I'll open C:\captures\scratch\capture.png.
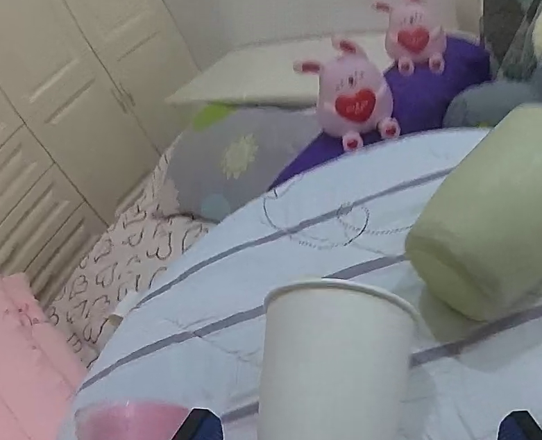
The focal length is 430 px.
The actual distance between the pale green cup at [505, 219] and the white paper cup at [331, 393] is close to 11cm.
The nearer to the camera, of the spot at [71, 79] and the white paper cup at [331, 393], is the white paper cup at [331, 393].
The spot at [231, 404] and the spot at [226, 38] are 173cm apart.
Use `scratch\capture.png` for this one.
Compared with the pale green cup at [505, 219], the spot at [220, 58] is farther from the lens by 166cm.
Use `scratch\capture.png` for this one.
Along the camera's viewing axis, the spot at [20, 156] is 150cm out.
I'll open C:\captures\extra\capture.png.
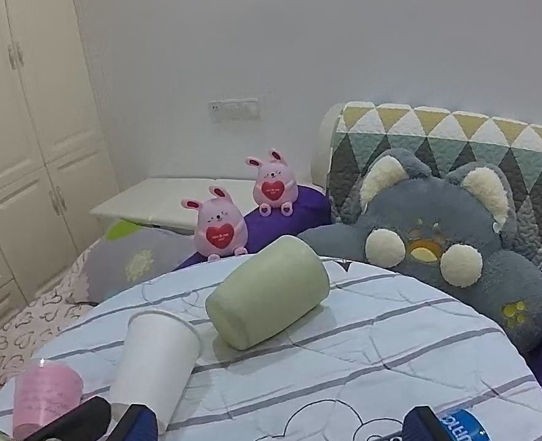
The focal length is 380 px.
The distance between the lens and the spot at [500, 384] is 25cm.
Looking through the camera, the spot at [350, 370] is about 30cm away.
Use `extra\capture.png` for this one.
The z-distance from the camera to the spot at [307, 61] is 120cm.
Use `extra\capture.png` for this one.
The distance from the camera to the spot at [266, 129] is 141cm.
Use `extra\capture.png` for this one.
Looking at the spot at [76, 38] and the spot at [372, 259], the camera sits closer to the spot at [372, 259].
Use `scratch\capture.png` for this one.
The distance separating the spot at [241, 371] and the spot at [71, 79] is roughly 172cm.
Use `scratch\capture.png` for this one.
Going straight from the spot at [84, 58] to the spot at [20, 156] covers 47cm.
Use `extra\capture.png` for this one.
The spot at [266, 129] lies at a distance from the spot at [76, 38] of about 130cm.
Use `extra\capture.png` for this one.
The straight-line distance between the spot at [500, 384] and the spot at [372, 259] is 59cm.
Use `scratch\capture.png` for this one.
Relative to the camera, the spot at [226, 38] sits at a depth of 171cm.
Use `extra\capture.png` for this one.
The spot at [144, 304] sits 44cm from the camera.
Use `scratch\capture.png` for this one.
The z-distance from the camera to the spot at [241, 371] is 24cm.
